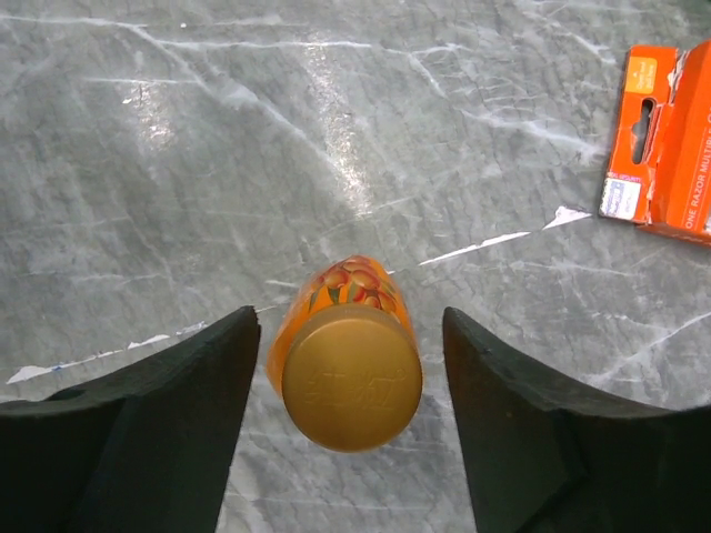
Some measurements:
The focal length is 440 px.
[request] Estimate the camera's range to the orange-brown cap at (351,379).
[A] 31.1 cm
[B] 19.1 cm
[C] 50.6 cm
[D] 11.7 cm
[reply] [D] 11.7 cm
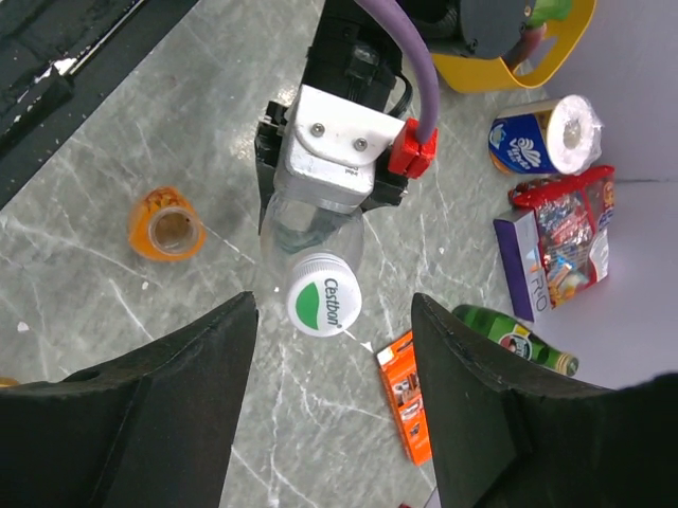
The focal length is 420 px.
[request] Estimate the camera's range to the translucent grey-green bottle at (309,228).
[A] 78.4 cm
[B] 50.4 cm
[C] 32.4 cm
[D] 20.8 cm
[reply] [D] 20.8 cm
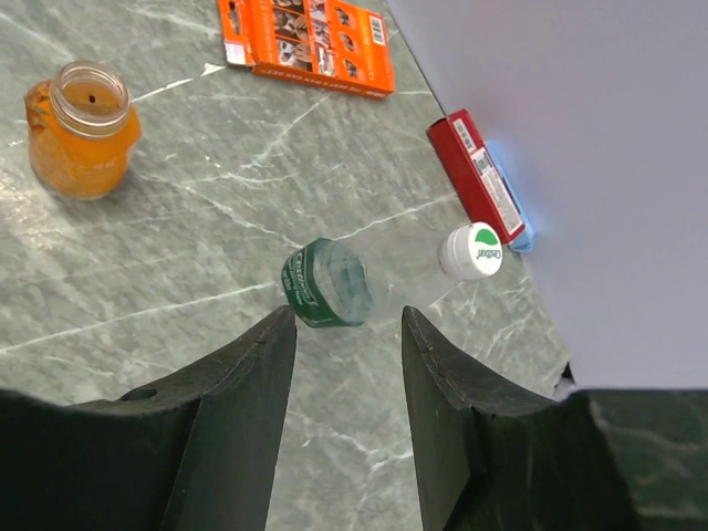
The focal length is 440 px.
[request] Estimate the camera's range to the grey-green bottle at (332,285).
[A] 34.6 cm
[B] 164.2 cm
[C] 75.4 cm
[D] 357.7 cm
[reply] [A] 34.6 cm
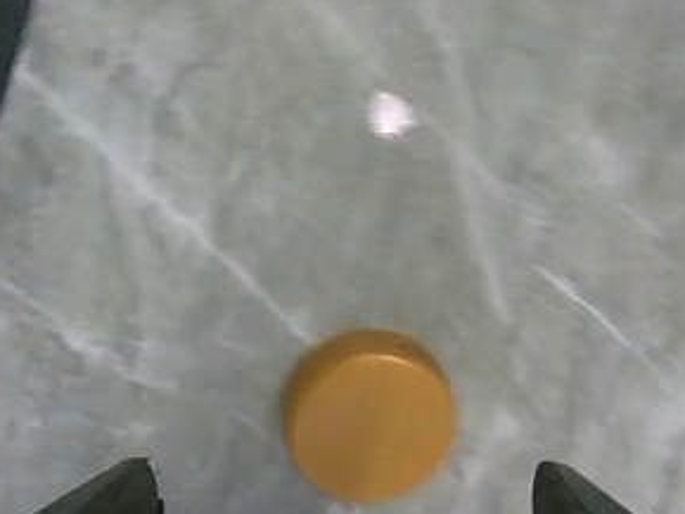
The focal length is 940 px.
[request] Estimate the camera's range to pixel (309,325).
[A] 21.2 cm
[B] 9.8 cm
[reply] [A] 21.2 cm
